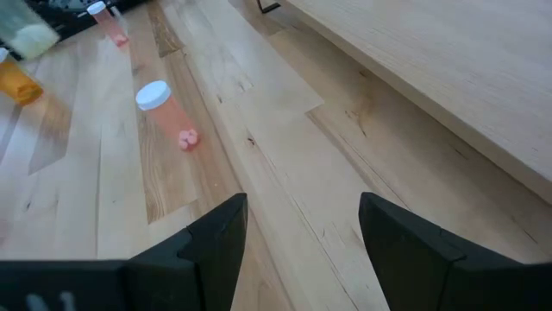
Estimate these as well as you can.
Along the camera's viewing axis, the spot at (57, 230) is 0.243 m out.
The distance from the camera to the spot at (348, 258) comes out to 0.163 m.
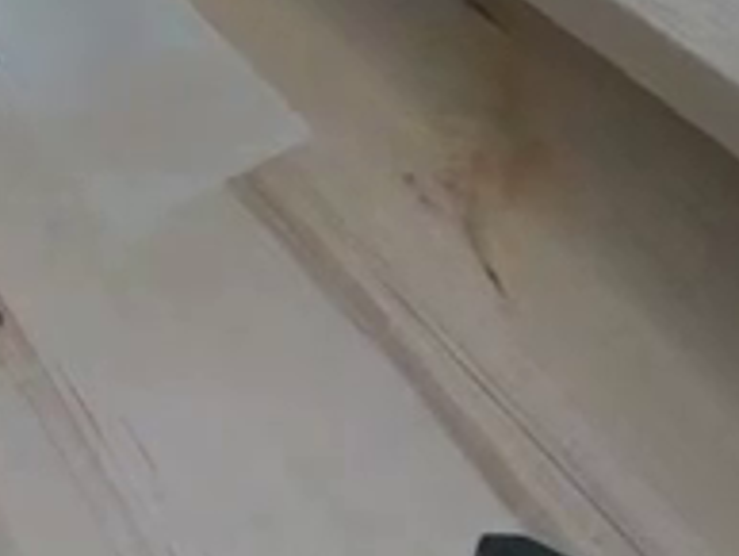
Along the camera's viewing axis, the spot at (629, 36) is 0.197 m out.
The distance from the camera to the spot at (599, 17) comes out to 0.201 m.
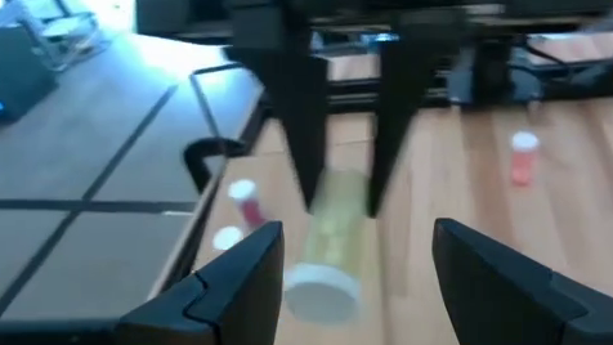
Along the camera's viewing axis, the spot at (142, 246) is 1.763 m out.
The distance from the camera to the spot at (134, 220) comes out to 1.896 m.
